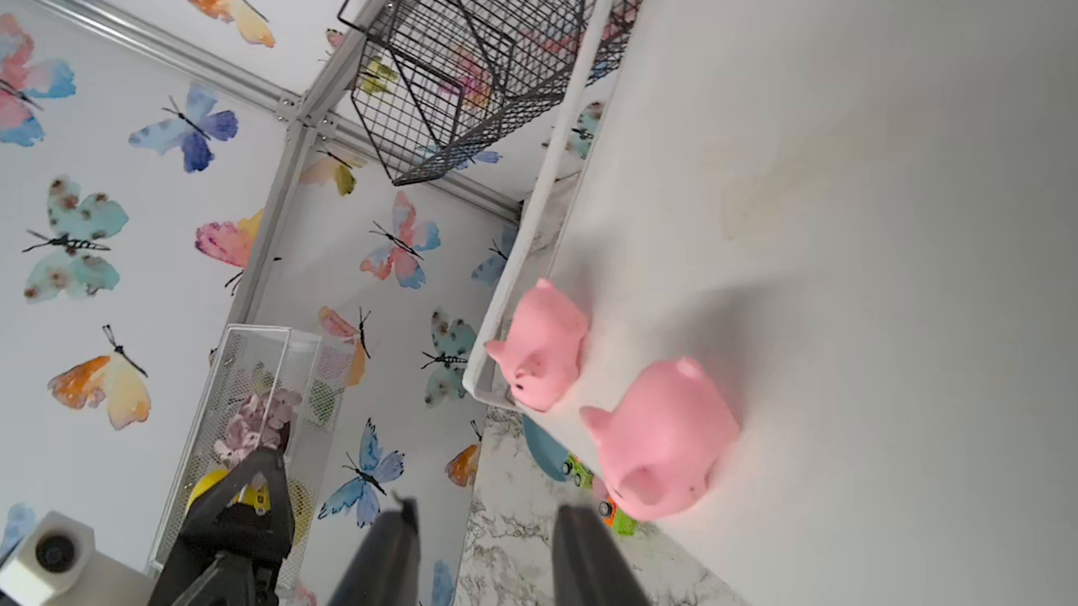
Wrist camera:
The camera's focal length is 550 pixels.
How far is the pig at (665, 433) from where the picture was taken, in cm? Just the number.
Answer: 15.3
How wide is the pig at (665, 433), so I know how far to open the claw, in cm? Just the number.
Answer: 4.0
